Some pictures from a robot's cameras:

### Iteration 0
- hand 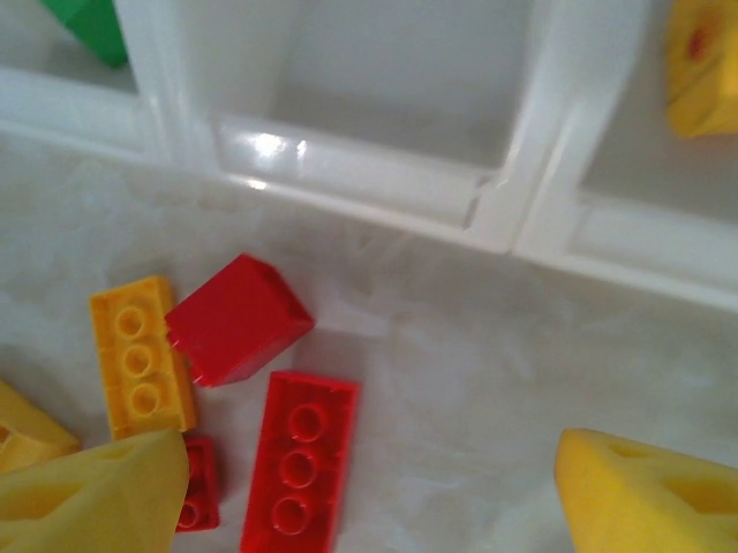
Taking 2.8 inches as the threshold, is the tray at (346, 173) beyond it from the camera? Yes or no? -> yes

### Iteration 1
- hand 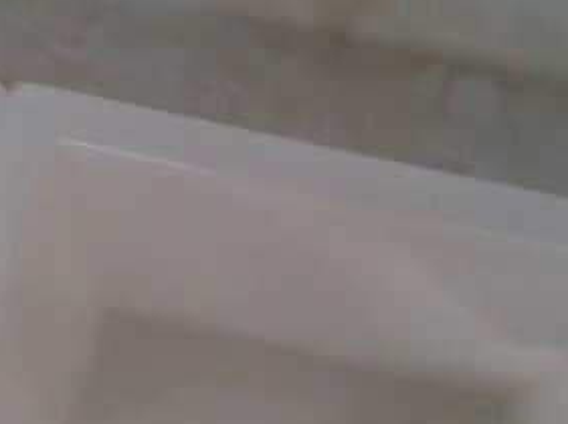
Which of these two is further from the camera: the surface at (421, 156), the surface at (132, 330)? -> That's the surface at (421, 156).

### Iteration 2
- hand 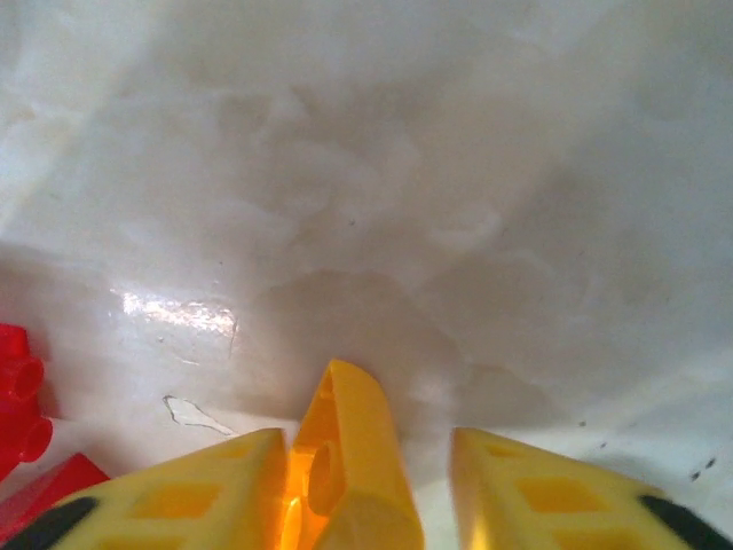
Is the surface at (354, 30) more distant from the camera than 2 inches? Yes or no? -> yes
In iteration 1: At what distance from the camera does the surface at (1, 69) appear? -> Its depth is about 8.6 inches.
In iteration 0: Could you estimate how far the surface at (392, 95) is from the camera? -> 7.6 inches or so.

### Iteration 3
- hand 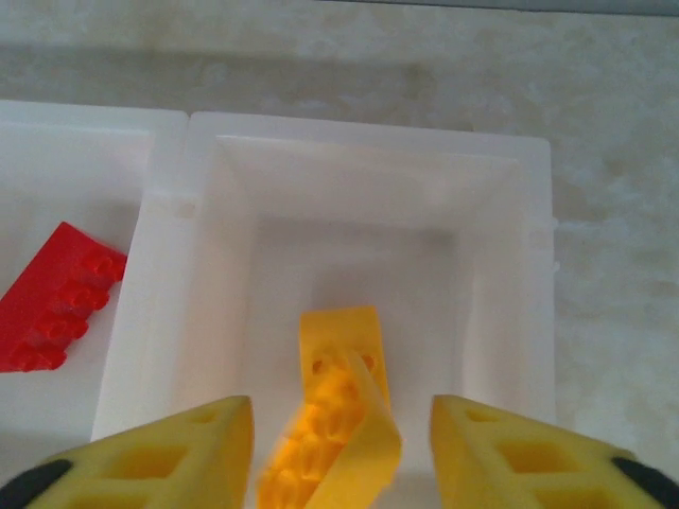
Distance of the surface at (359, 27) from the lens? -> Looks like 9.5 inches.

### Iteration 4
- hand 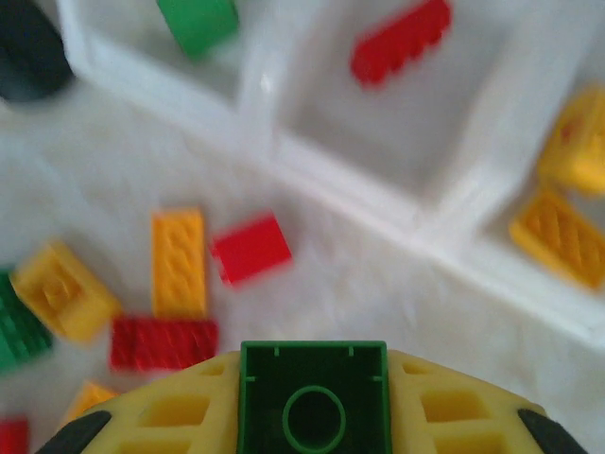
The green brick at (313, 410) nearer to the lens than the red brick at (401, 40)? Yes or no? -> yes
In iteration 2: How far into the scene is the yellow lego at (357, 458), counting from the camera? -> About 2.7 inches.
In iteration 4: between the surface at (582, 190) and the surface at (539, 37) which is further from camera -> The farther one is the surface at (582, 190).

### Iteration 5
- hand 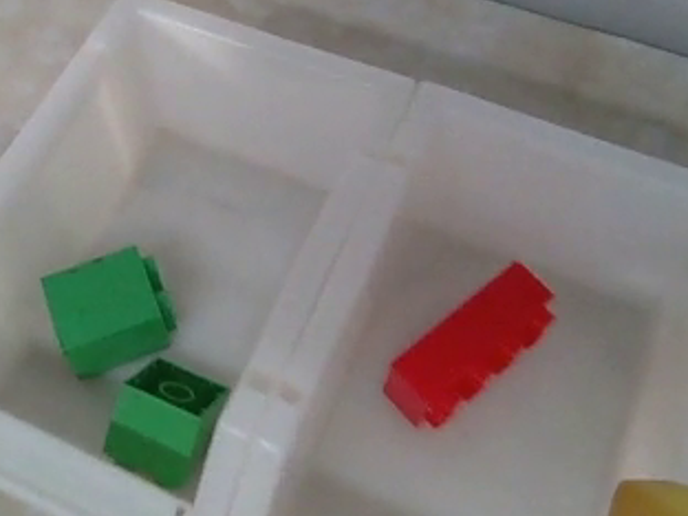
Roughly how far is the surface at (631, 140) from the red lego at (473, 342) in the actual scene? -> That's roughly 5.7 inches.
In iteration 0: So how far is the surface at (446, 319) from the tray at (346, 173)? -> About 2.8 inches, straight-line.
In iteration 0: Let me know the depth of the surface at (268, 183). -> Approximately 6.3 inches.
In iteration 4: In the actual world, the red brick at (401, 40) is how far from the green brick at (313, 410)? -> Estimated: 8.6 inches.
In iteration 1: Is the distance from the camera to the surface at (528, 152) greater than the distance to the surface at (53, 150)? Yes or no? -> yes
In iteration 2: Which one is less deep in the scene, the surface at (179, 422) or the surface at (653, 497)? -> The surface at (653, 497), by the look of it.
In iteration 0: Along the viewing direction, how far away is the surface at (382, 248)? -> About 7.4 inches from the camera.
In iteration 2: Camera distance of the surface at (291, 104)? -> 3.0 inches from the camera.
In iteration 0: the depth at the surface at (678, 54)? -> Approximately 6.7 inches.
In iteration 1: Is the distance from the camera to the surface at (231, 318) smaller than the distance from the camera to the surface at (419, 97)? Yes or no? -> yes
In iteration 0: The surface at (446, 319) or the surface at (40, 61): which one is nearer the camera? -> The surface at (446, 319) is in front.
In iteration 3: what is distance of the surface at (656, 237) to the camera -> Approximately 8.2 inches.
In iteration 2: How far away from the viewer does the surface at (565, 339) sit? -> It's roughly 3.6 inches from the lens.
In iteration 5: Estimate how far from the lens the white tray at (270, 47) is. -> Approximately 12.4 inches.
